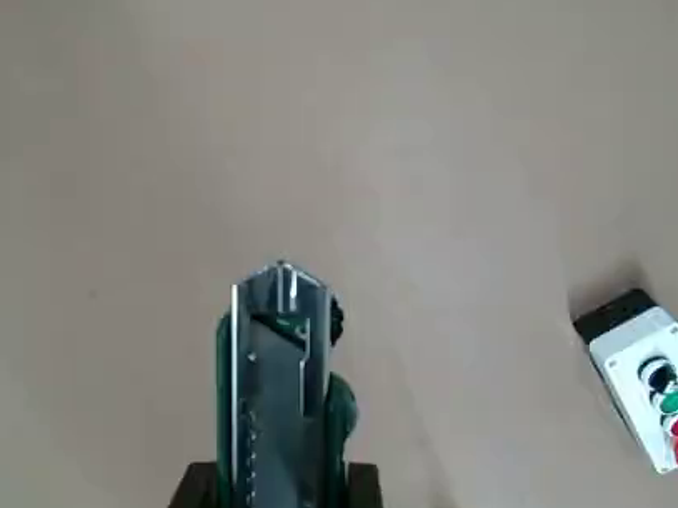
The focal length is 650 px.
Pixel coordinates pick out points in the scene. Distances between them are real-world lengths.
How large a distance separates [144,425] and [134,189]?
23.8 cm

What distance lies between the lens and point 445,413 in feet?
2.11

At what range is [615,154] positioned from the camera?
0.54 meters

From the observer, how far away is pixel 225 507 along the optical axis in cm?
14.0

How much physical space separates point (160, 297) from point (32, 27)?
22.8 cm

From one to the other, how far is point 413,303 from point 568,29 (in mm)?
253

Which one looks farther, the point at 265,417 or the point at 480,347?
the point at 480,347

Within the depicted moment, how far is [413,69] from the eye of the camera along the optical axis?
493 mm

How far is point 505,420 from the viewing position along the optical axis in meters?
0.66

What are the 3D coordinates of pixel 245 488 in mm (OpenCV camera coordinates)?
(-21, 52, 139)

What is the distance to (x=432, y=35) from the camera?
0.48m

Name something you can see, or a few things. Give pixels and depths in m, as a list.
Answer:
- knife (279, 412): 0.141 m

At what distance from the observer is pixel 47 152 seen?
0.49 m

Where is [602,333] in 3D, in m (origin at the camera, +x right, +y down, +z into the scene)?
(0.237, 0.072, 0.585)

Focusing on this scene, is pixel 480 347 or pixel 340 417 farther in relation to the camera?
pixel 480 347

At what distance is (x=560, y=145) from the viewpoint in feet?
1.75

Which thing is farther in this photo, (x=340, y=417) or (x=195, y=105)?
(x=195, y=105)

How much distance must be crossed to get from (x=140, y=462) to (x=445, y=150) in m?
0.41
